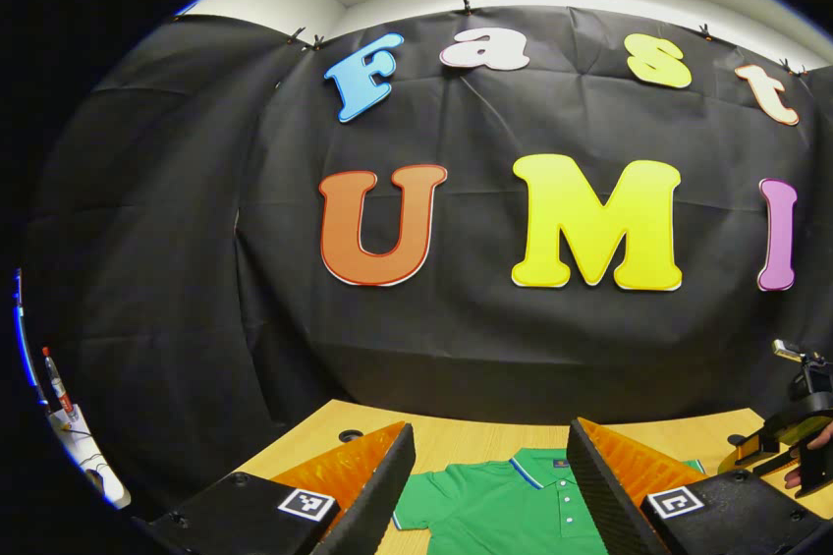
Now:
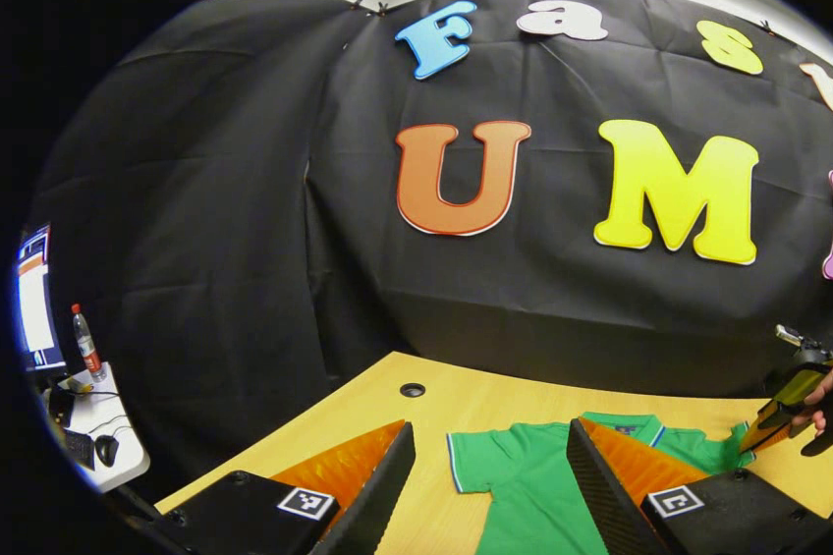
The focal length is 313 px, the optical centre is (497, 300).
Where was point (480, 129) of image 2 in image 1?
[398, 174]
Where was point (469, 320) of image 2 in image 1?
[397, 367]
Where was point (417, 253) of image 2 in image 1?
[343, 305]
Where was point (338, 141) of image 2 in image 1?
[266, 190]
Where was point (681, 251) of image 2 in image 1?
[601, 285]
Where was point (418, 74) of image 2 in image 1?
[342, 116]
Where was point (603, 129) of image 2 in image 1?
[517, 167]
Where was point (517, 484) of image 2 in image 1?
[454, 521]
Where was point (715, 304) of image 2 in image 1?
[642, 332]
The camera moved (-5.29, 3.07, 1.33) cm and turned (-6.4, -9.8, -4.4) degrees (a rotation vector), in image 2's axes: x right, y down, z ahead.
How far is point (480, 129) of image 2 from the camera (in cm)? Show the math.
Same point in image 1: (398, 174)
Lens distortion: too large to triangulate
Depth ≈ 62.4 cm
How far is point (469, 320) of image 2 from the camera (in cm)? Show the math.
Same point in image 1: (397, 367)
Lens distortion: too large to triangulate
Depth ≈ 70.5 cm
